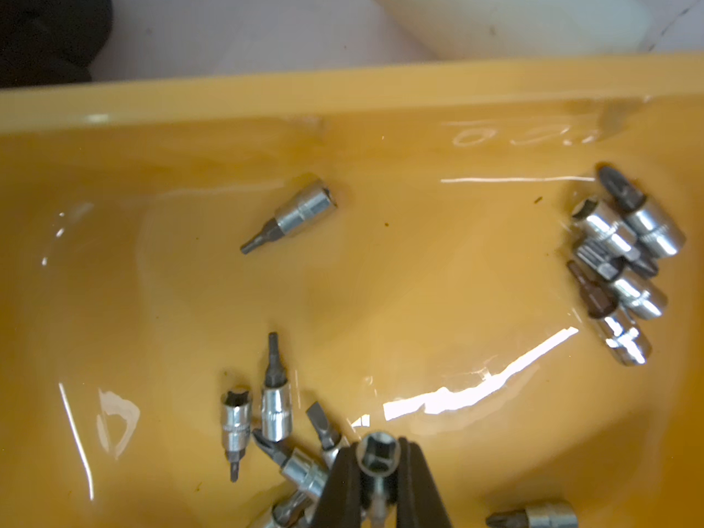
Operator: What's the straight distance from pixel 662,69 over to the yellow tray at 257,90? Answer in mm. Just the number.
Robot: 59
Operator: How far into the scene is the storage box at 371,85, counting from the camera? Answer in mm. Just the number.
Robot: 53
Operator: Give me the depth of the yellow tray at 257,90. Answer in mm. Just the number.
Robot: 54
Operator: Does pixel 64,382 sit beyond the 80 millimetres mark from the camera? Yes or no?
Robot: Yes
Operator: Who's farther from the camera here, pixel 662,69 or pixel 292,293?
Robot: pixel 292,293
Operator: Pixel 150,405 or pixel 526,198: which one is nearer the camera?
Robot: pixel 526,198
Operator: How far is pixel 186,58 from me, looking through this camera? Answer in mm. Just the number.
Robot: 116
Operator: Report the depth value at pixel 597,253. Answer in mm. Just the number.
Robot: 112
